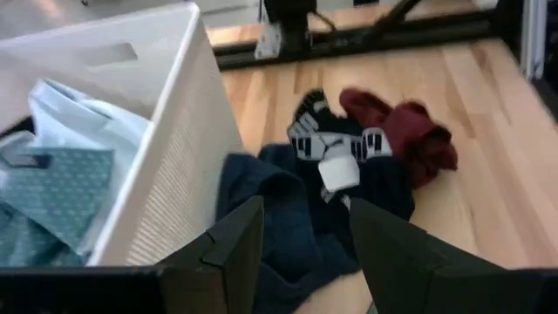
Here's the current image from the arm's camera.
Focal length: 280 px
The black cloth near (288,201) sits 32.2 centimeters from the camera.
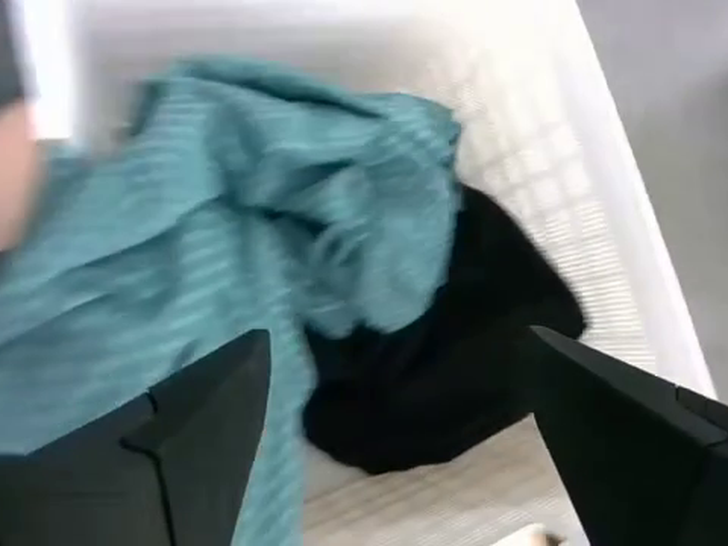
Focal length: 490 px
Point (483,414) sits 32.6 centimeters from the camera.
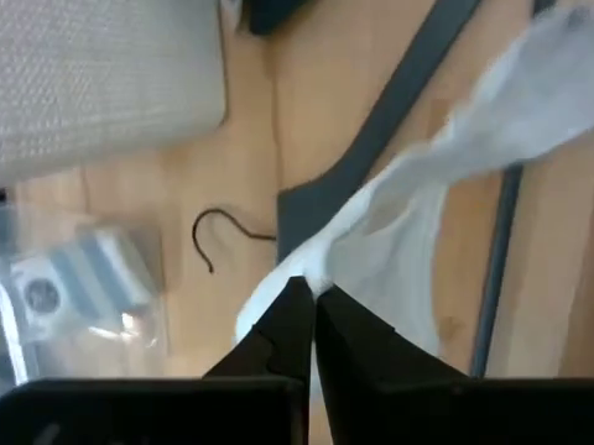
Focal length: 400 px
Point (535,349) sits 25.6 centimeters from the camera.
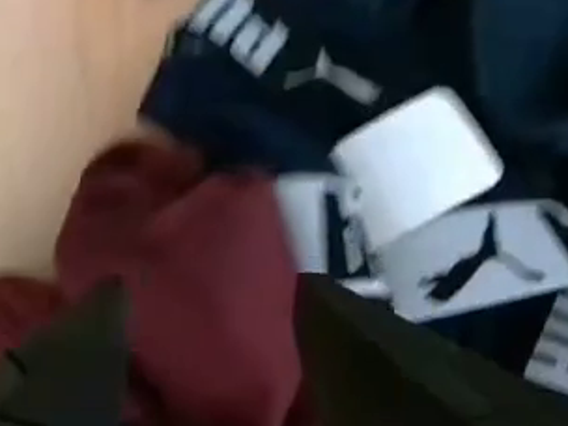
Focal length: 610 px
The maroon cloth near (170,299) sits 13.6 centimeters from the camera.
